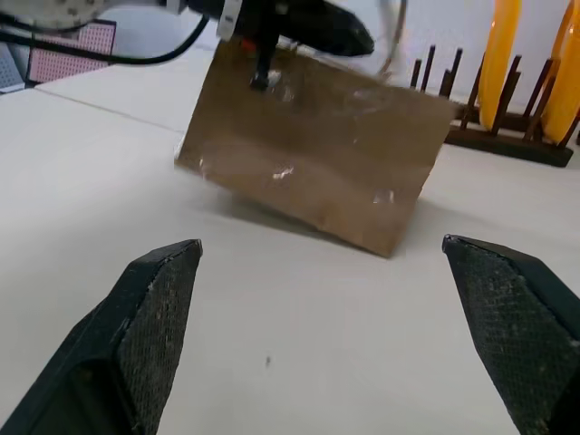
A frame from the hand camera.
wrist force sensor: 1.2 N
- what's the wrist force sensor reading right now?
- the wrist force sensor reads 1.2 N.
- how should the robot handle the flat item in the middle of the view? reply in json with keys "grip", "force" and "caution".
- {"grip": "pinch it near an edge", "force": "light", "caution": "move slowly so it doesn't crease or tear"}
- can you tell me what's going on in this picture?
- a dark robot gripper at the top is over a flat brown paper-like item tilted above a white table, with a dark rack holding yellow-orange things behind it and two black gripper fingers in the foreground.
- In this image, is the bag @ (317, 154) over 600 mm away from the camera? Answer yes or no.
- no
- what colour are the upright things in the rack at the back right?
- yellow-orange
